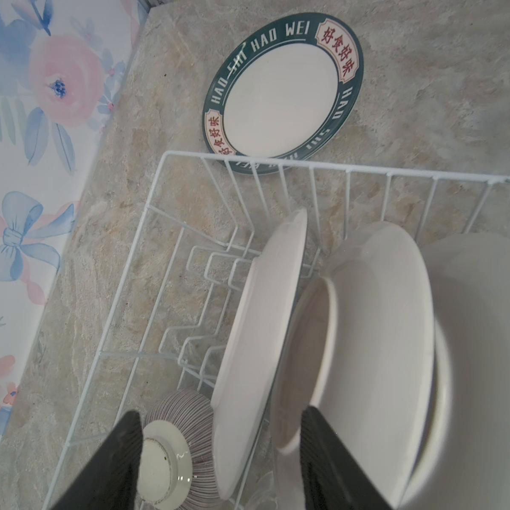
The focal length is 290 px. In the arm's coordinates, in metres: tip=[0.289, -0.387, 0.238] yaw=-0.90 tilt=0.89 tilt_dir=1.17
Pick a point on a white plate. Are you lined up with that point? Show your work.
White plate: pixel (239, 413)
Where the gripper would land if lowered vertically: (259, 406)
Offset right in the picture ≈ -0.016 m
Offset up in the picture ≈ -0.005 m
Picture right, in the arm's axes = (cos(yaw), sin(yaw)) = (cos(-0.90), sin(-0.90)) = (0.622, -0.783)
Picture up, in the arm's axes = (-sin(yaw), cos(yaw)) = (0.783, 0.622)
Move = offset right × picture right + offset up × picture up = -0.016 × (0.622, -0.783) + (-0.005) × (0.783, 0.622) = (-0.014, 0.009) m
Goal = tip + move = (0.289, -0.387) + (-0.014, 0.009) = (0.275, -0.378) m
Distance to move = √((-0.014)² + 0.009²) = 0.017 m
Lined up (within 0.02 m)? 0.017 < 0.02, so yes
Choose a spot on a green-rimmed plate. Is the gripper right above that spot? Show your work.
Green-rimmed plate: pixel (285, 87)
Where the gripper would land if lowered vertically: (259, 406)
Offset right in the picture ≈ -0.012 m (measured in the arm's xy plane; from this camera angle, the point appears right of the landing spot)
Offset up in the picture ≈ 0.327 m
Picture right, in the arm's axes = (cos(yaw), sin(yaw)) = (cos(-0.90), sin(-0.90)) = (0.622, -0.783)
Picture up, in the arm's axes = (-sin(yaw), cos(yaw)) = (0.783, 0.622)
Move = offset right × picture right + offset up × picture up = -0.012 × (0.622, -0.783) + 0.327 × (0.783, 0.622) = (0.249, 0.213) m
Goal = tip + move = (0.289, -0.387) + (0.249, 0.213) = (0.538, -0.174) m
Distance to move = √(0.249² + 0.213²) = 0.328 m
Lined up (within 0.02 m)? 0.328 ≥ 0.02, so no
